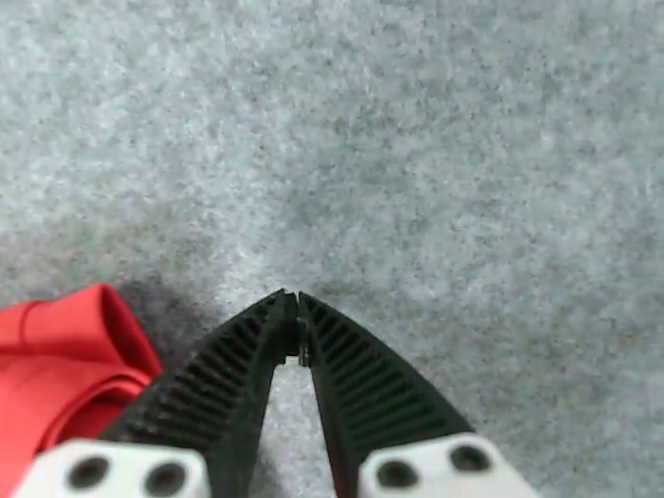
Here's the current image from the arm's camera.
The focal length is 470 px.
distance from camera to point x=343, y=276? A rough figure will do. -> approximately 13 cm
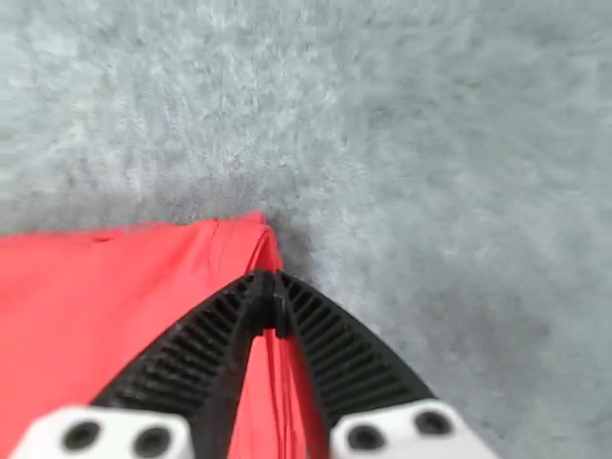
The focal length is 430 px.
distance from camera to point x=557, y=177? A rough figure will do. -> approximately 19 cm
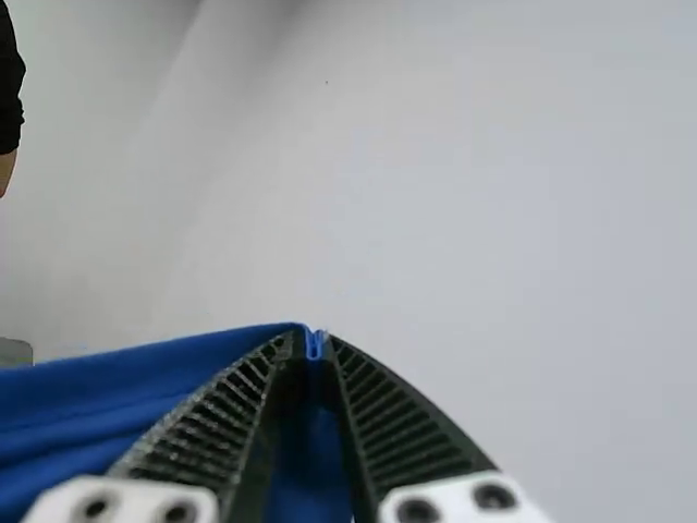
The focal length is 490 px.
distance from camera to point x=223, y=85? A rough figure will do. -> approximately 108 cm
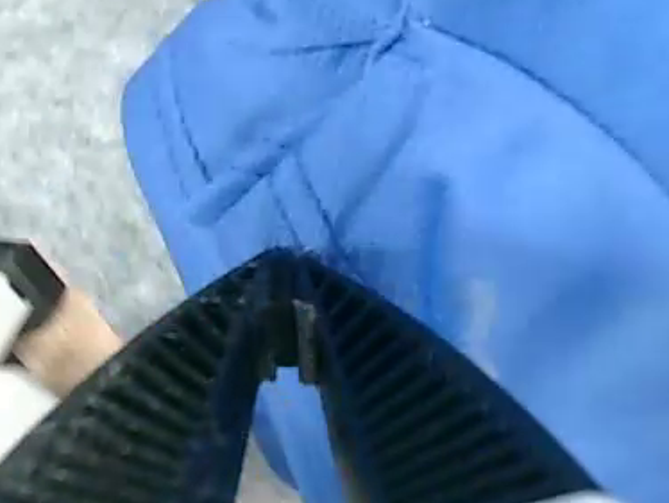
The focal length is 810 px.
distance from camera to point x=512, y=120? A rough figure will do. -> approximately 12 cm
